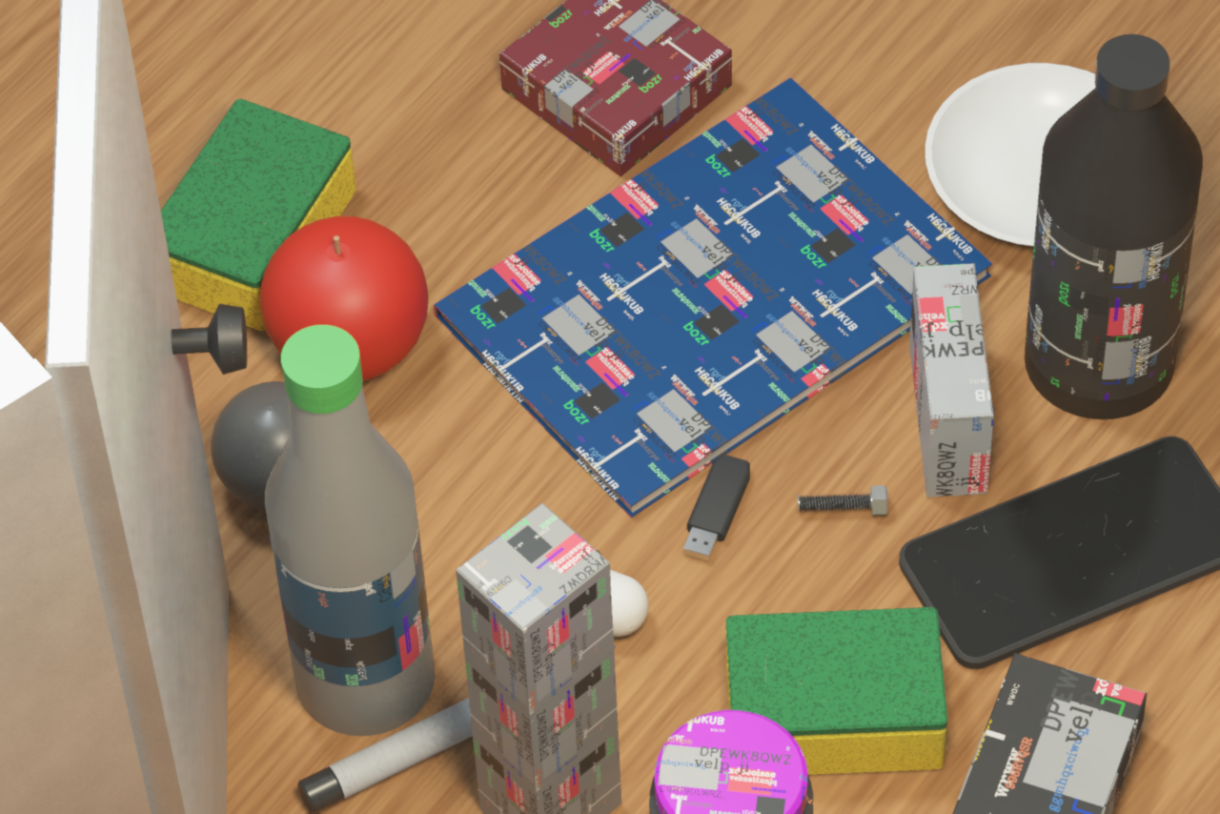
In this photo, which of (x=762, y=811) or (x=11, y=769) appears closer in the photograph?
(x=11, y=769)

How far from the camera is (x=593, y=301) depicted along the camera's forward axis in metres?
1.906

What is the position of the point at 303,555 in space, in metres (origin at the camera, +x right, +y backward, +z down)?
(-0.122, -1.681, 0.059)

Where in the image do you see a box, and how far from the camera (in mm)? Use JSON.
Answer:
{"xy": [950, 380], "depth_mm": 1812}

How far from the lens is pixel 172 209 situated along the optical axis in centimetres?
190.7

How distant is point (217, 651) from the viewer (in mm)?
1761

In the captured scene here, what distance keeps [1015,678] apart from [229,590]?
34.4 centimetres

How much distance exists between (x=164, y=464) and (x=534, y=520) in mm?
146

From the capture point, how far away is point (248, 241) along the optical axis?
1895 mm

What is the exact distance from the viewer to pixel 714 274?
1913 millimetres

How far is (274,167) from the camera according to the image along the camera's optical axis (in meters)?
1.919

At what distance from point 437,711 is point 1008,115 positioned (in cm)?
40.9

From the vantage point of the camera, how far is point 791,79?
197.9 cm

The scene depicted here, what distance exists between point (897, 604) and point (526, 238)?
0.852 ft

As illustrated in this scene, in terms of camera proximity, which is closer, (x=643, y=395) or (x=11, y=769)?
(x=11, y=769)

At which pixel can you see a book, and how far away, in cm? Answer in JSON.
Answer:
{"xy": [706, 295], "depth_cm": 190.7}

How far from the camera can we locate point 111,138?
1.464m

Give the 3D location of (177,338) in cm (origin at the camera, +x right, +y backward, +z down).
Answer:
(-16.7, -163.3, -2.6)

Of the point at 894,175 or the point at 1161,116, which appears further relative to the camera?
the point at 894,175
